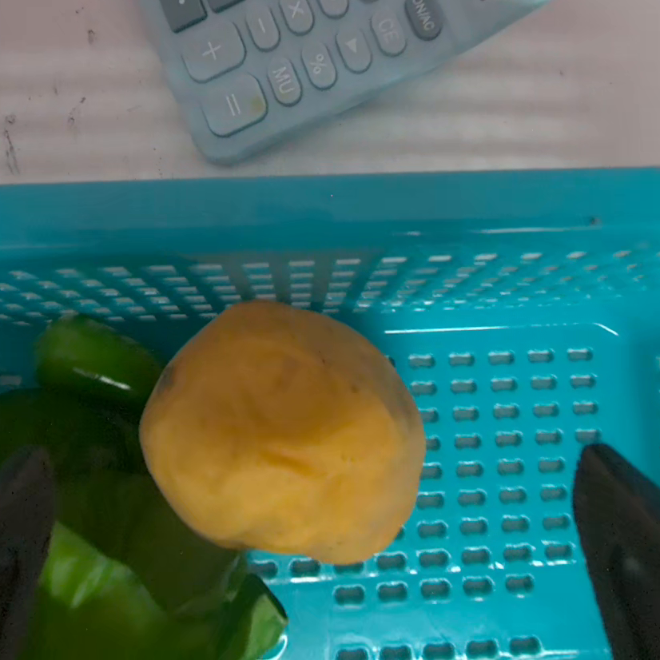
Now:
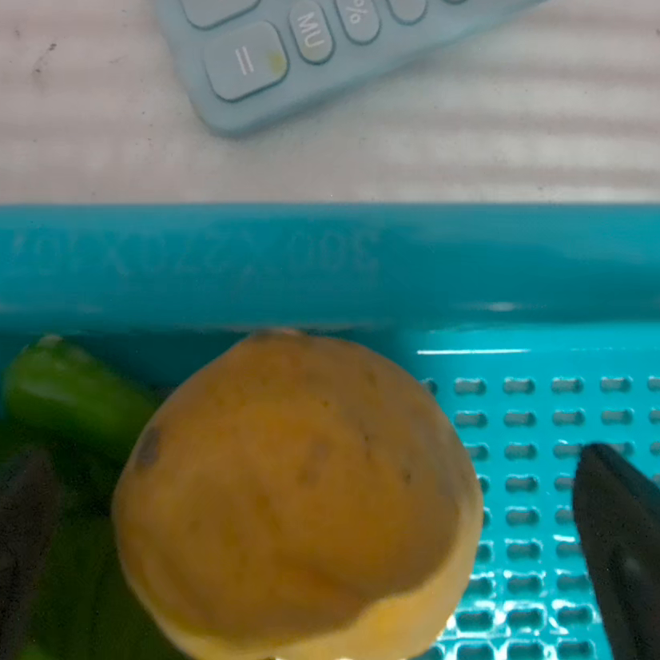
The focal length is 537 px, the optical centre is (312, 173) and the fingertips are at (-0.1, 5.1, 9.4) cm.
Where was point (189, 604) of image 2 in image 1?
[199, 480]
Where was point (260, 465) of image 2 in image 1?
[247, 379]
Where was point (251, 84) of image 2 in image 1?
[238, 122]
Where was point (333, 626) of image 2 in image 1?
[304, 491]
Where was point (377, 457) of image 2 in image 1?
[332, 374]
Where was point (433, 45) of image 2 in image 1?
[378, 88]
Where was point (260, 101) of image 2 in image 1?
[246, 135]
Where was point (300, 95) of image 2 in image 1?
[276, 130]
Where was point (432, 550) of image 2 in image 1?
[372, 444]
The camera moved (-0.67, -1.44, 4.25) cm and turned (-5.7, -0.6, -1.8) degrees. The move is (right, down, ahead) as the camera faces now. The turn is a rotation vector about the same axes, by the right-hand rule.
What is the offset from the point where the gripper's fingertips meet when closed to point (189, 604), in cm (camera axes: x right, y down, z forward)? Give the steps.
Match in image 1: (199, 480)
Lens distortion: small
Without the rotation = (199, 480) rotated by (5.7, 0.6, 1.8) degrees = (202, 409)
Parallax in y = 409 - 604 = -195 px
Pixels from centre = 409 - 173 = 236 px
Depth = (focal length * move down - pixels from centre * move ahead) / parallax = (537 * (-1.44) - 236 * 4.25) / (-195) = (-773.28 - 1003) / (-195) = -1776.28 / (-195) = 9.1 cm
Right of the camera ~ -2.1 cm
Down from the camera ~ 6.8 cm
From the fingertips = (right, down, depth) - fingertips = (-2.1, 6.8, 9.1) - (-0.1, 5.1, 9.4) = (-2.0, 1.7, -0.3) cm
If I closed now, would that point be between the fingertips? maybe
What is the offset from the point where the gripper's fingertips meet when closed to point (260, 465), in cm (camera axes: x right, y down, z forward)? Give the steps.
Match in image 1: (247, 379)
Lens distortion: small
Without the rotation = (247, 379) rotated by (5.7, 0.6, 1.8) degrees = (249, 318)
Parallax in y = 318 - 465 = -147 px
Pixels from centre = 318 - 173 = 145 px
Depth = (focal length * move down - pixels from centre * move ahead) / parallax = (537 * (-1.44) - 145 * 4.25) / (-147) = (-773.28 - 616.25) / (-147) = -1389.53 / (-147) = 9.5 cm
Right of the camera ~ -0.9 cm
Down from the camera ~ 4.8 cm
From the fingertips = (right, down, depth) - fingertips = (-0.9, 4.8, 9.5) - (-0.1, 5.1, 9.4) = (-0.8, -0.3, 0.1) cm
If I closed now, would that point be between the fingertips? yes
